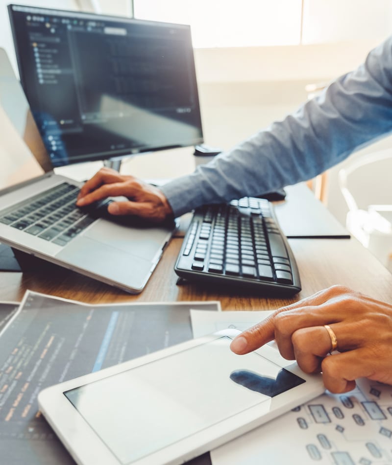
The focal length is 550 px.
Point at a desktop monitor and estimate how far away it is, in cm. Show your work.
Location: (105, 82)
Opposite edges: (15, 49), (199, 118)
Apparent size = √((199 - 15)² + (118 - 49)²) = 197 px
True size ≈ 48.0 cm
Distance from the camera = focal length · true size / apparent size = 550 · 48.0 / 197 = 134.0 cm
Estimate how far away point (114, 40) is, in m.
1.36
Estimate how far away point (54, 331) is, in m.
0.81
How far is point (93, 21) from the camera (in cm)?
130.5
